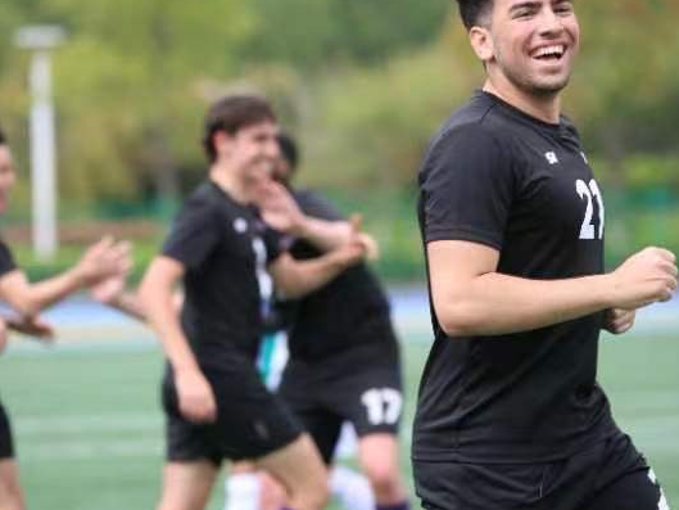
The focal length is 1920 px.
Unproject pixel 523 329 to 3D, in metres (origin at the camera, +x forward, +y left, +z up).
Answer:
(4.52, -0.43, -0.18)

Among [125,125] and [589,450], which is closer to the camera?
[589,450]

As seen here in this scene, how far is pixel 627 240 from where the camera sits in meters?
40.5

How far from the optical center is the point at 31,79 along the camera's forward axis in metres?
50.0

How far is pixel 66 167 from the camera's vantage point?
53.0 metres

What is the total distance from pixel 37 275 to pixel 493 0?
32.8 metres

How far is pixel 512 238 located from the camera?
4.70 m

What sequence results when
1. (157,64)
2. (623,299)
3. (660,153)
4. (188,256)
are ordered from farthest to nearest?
(660,153) > (157,64) > (188,256) > (623,299)

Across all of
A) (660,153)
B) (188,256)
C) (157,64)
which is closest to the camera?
(188,256)

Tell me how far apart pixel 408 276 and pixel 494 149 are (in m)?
34.9

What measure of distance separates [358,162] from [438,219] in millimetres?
59470

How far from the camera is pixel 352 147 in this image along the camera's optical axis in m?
64.2

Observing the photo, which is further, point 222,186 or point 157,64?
point 157,64

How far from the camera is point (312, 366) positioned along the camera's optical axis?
8519 millimetres

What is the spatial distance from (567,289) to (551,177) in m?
0.34

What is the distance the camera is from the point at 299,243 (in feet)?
28.2

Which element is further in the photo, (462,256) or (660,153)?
(660,153)

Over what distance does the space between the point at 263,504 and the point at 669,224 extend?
33438 millimetres

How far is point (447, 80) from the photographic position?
61954 mm

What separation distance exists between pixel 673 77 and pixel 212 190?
5300 cm

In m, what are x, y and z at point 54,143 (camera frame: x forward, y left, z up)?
(53.32, 7.92, 3.10)

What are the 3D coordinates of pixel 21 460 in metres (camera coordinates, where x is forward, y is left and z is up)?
(13.88, 2.31, -1.49)

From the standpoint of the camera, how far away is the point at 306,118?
67184 millimetres
